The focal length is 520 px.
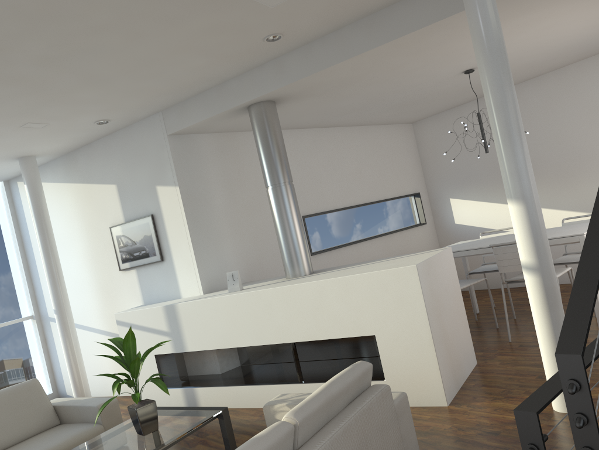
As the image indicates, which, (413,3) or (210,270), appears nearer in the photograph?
(413,3)

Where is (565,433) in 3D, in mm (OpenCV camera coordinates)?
(1230, 900, 2394)

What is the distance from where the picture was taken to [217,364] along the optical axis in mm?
3943

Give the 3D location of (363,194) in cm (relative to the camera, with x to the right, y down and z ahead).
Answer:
(72, -49, 581)

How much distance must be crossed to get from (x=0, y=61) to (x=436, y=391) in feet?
9.88

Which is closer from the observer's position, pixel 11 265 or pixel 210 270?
pixel 210 270

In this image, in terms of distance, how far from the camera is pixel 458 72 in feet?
14.6

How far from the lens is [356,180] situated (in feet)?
18.9

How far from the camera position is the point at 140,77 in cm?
343

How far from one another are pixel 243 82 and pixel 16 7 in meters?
1.77

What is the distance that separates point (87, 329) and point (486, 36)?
446 centimetres

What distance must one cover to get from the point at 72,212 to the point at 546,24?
14.4 ft

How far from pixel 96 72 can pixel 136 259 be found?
1919 millimetres

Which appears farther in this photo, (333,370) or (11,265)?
(11,265)

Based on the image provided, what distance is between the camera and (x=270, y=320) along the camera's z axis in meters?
3.60

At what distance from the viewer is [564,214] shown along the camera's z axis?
17.9 ft

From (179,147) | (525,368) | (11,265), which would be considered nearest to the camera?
(525,368)

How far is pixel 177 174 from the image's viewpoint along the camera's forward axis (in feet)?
14.2

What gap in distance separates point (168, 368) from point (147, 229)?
1.21 m

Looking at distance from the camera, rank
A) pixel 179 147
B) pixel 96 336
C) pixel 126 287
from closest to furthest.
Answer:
pixel 179 147 < pixel 126 287 < pixel 96 336

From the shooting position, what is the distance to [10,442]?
11.2 feet

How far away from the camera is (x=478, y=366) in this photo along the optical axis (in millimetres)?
3581

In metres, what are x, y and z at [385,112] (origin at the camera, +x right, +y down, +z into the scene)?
(0.91, -1.33, 5.48)
